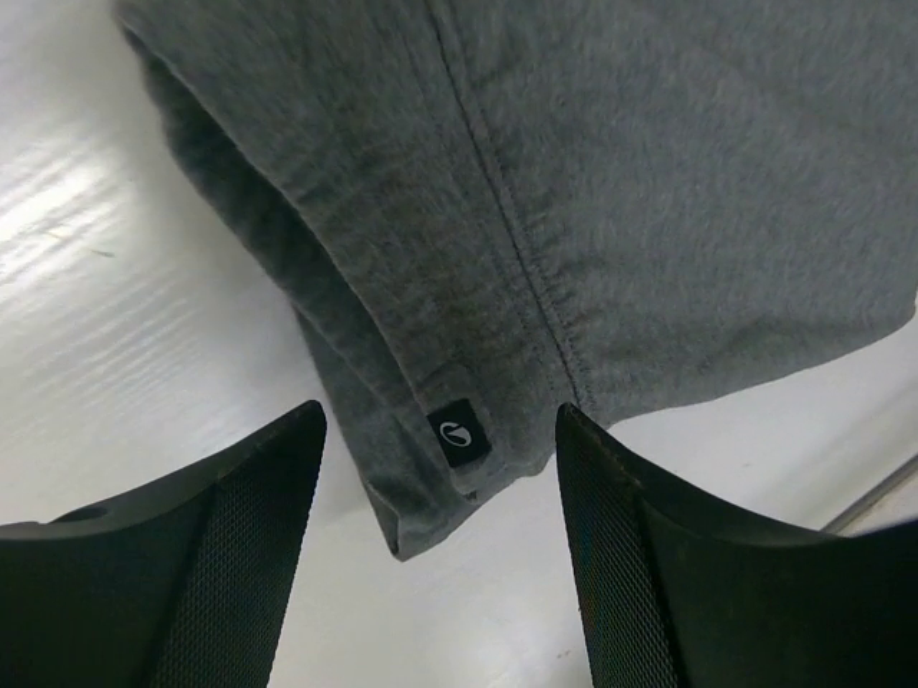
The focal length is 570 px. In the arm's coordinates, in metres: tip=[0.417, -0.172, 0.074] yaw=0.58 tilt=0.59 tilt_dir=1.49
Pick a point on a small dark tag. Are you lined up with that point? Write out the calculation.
Small dark tag: pixel (456, 429)
Spot straight below the gripper: (413, 379)
Error right in the image ~ 0.012 m
Error up in the image ~ -0.016 m
Image right, in the arm's axes = (cos(yaw), sin(yaw)) = (cos(0.58), sin(0.58)) = (0.836, 0.548)
Image up, in the arm's axes = (-sin(yaw), cos(yaw)) = (-0.548, 0.836)
Move = error right * image right + error up * image up = 0.012 * (0.836, 0.548) + (-0.016) * (-0.548, 0.836) = (0.019, -0.007) m
Goal = tip + move = (0.417, -0.172) + (0.019, -0.007) = (0.436, -0.179) m
Length of the move = sqrt(0.019**2 + (-0.007)**2) = 0.02025 m
Lined up (within 0.02 m)? 0.02025 >= 0.02, so no
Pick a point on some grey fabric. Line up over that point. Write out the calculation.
Grey fabric: pixel (623, 208)
Spot straight below the gripper: (413, 379)
Error right in the image ~ 0.073 m
Error up in the image ~ 0.044 m
Image right, in the arm's axes = (cos(yaw), sin(yaw)) = (cos(0.58), sin(0.58)) = (0.836, 0.548)
Image up, in the arm's axes = (-sin(yaw), cos(yaw)) = (-0.548, 0.836)
Move = error right * image right + error up * image up = 0.073 * (0.836, 0.548) + 0.044 * (-0.548, 0.836) = (0.037, 0.077) m
Goal = tip + move = (0.417, -0.172) + (0.037, 0.077) = (0.454, -0.095) m
Length of the move = sqrt(0.037**2 + 0.077**2) = 0.085 m
Already lined up (within 0.02 m)? 0.085 >= 0.02, so no
